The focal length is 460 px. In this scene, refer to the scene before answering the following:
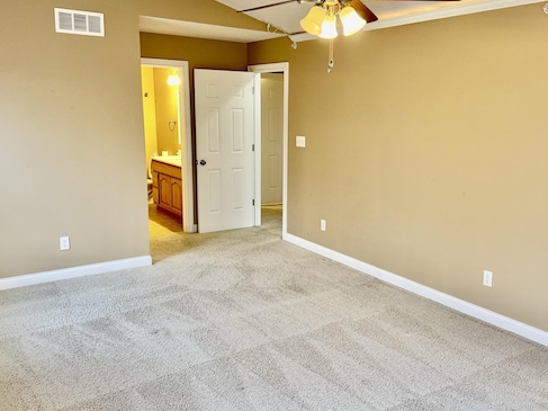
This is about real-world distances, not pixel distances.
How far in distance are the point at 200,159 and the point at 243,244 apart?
47.6 inches

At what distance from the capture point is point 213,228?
600 centimetres

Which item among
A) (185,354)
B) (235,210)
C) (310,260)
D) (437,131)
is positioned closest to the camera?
(185,354)

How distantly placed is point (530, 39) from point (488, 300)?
6.15 feet

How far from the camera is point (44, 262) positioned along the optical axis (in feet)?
14.0

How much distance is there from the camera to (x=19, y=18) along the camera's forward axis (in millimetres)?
3802

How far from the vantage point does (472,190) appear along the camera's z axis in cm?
343

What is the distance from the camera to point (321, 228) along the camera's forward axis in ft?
16.7

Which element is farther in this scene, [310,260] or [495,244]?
[310,260]

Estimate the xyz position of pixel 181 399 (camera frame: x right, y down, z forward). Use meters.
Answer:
(-0.50, 1.06, 2.58)

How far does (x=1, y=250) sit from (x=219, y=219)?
8.38 feet

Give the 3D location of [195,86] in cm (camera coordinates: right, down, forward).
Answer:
(-94, -144, 558)

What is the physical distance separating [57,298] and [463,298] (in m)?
3.31

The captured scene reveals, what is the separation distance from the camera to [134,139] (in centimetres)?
447

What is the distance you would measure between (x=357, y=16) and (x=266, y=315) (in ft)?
7.41

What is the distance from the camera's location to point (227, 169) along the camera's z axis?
235 inches

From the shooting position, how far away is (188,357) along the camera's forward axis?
301 cm

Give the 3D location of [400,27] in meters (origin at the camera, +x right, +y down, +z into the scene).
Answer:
(1.07, -1.51, 3.82)

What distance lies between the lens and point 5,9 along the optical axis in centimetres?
374

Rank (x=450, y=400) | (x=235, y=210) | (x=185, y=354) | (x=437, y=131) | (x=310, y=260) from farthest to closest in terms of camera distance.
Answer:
(x=235, y=210) > (x=310, y=260) > (x=437, y=131) > (x=185, y=354) > (x=450, y=400)

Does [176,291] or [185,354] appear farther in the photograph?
[176,291]

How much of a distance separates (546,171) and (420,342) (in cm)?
142

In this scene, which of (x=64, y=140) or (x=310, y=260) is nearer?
(x=64, y=140)
